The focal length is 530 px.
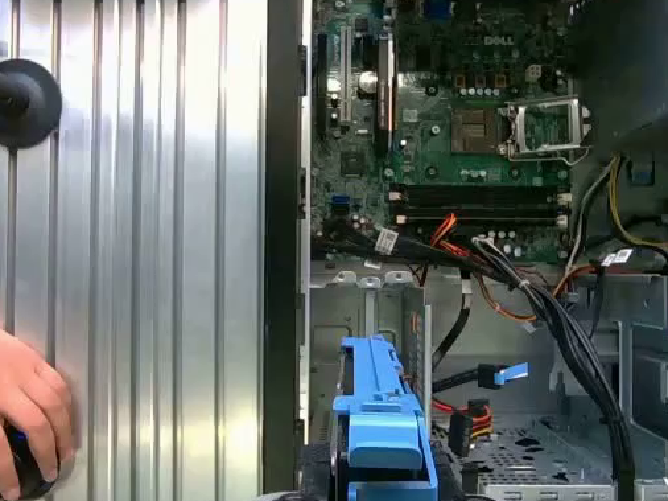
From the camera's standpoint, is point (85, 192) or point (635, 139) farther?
point (85, 192)

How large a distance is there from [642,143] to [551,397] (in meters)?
0.234

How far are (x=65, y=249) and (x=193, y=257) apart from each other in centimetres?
12.1

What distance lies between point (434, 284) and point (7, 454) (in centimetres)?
38.7

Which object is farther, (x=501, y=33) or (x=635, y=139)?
(x=501, y=33)

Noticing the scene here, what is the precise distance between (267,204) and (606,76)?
302 millimetres

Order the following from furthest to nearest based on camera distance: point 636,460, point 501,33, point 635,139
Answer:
point 501,33
point 635,139
point 636,460

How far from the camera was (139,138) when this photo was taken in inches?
19.45

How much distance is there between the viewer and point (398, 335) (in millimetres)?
469

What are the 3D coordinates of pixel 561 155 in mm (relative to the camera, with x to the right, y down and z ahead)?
(202, -84, 461)

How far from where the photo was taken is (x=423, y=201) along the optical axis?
46.5cm

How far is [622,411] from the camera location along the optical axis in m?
0.366

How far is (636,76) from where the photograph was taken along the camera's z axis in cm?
37.4

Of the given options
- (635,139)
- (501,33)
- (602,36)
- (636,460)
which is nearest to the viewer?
(636,460)

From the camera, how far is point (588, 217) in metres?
0.474

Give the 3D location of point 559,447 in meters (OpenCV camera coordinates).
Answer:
(0.179, 0.156, 0.407)

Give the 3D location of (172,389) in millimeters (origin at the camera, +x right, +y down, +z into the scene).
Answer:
(-150, 129, 484)

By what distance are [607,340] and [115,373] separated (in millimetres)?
452

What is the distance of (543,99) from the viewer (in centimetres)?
45.7

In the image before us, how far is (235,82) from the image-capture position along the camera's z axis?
496mm

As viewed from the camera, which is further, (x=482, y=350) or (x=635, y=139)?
(x=482, y=350)

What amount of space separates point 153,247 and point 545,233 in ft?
1.178

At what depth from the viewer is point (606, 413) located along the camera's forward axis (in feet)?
1.131
